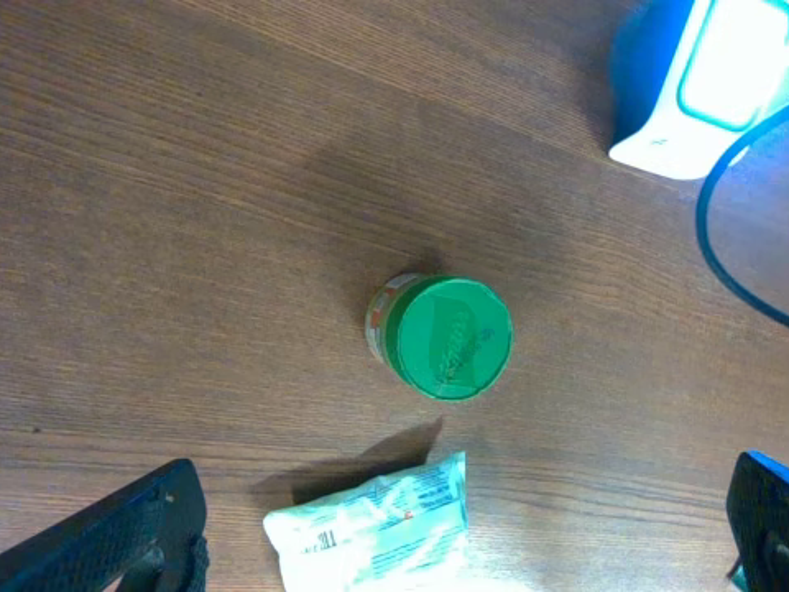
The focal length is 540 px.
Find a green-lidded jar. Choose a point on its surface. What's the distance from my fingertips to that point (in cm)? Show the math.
Where the fingertips would meet: at (465, 486), depth ≈ 9.5 cm
Green-lidded jar: at (438, 314), depth ≈ 27.6 cm
Ahead = object depth - fingertip depth = 27.6 - 9.5 = 18.1 cm
Right of the fingertips ≈ -1.6 cm
Down from the fingertips ≈ -2.5 cm
Distance = sqrt(ahead^2 + right^2 + down^2) = sqrt(18.1^2 + (-1.6)^2 + (-2.5)^2) = 18.3 cm
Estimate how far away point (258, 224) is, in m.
0.316
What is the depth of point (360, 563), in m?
0.323
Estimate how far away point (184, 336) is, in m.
0.305
